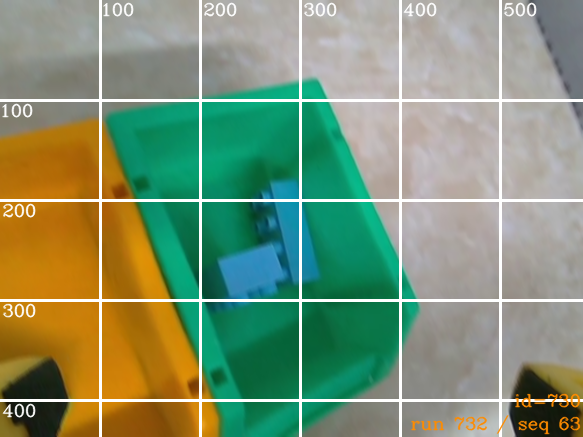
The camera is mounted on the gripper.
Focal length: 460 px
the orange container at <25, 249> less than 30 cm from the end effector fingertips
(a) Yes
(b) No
a
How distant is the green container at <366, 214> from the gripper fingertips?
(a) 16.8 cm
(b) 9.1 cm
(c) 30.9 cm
a
